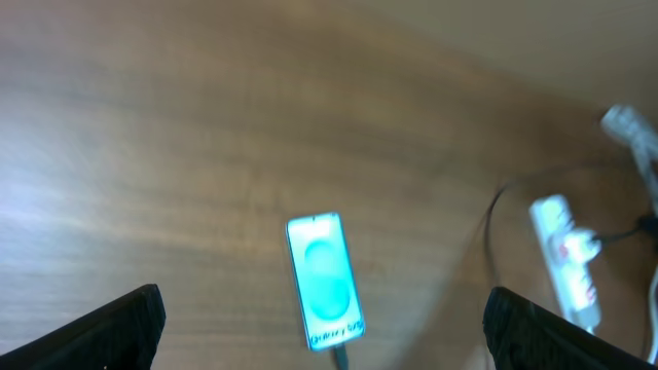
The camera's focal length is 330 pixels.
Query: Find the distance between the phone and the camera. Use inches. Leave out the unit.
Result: 15.0
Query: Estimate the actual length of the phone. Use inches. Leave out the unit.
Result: 5.8
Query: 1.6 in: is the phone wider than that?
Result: yep
